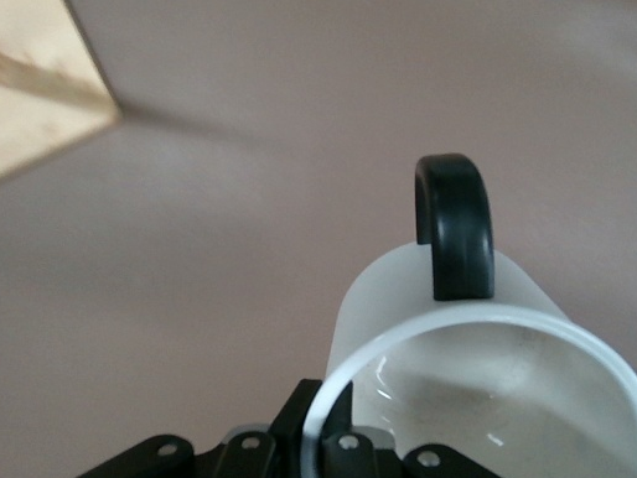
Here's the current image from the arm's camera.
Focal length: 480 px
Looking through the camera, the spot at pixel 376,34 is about forty-six centimetres away.
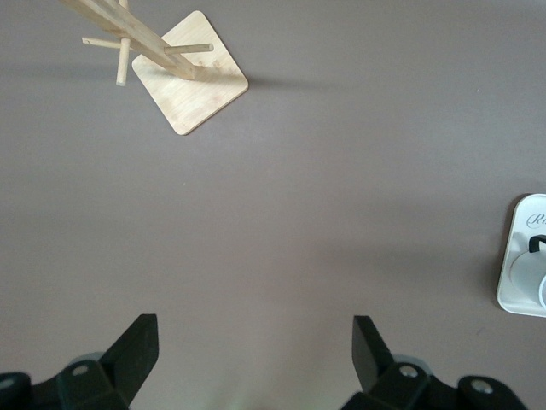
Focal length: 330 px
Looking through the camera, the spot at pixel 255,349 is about sixty-seven centimetres away.
